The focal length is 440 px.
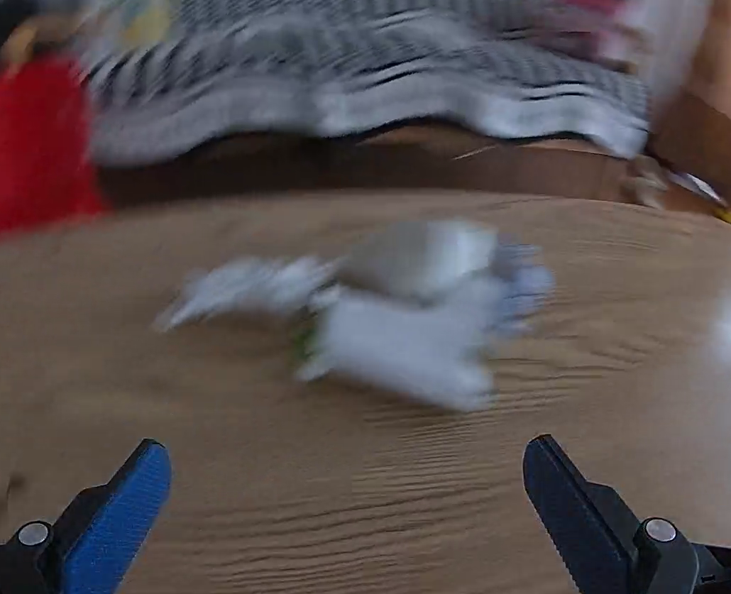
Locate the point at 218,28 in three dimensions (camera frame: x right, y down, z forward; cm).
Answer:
(-42.6, -81.1, 107.4)

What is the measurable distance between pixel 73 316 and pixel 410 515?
0.258m

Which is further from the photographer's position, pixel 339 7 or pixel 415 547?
pixel 339 7

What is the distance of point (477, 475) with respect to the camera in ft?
0.668

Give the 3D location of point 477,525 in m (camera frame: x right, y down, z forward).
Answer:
(0.055, 0.108, 0.183)

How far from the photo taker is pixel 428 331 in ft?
0.740

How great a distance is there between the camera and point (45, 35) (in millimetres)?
747

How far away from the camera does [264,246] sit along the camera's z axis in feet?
1.076

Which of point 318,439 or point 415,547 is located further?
point 318,439

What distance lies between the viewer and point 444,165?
1.478 meters

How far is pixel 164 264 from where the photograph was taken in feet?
1.010

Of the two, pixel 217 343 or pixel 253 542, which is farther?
pixel 217 343

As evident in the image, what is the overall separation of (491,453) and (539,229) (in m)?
0.236

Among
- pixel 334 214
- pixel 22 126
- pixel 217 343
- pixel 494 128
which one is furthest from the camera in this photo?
pixel 494 128

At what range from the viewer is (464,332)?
0.229 m

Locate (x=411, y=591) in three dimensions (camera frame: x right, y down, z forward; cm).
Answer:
(2.2, 12.9, 15.9)

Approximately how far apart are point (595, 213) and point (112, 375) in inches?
18.03

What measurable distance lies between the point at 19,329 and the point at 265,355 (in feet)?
0.644

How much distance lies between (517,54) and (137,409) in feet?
3.487

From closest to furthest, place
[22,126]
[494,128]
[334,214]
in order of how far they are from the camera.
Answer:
1. [334,214]
2. [22,126]
3. [494,128]

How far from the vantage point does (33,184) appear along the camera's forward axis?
688mm

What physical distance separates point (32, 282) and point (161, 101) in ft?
2.070

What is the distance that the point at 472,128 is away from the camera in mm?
919
